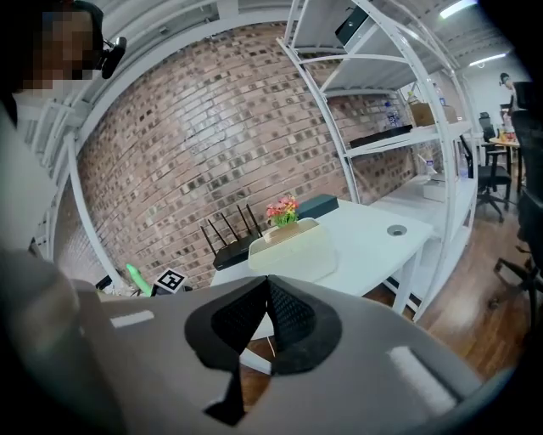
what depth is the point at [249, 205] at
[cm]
75.3 cm.
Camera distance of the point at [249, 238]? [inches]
26.4 in.
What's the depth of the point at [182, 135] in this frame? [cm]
61.3 cm.
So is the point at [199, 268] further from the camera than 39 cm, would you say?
Yep.
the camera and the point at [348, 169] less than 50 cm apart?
Nope.
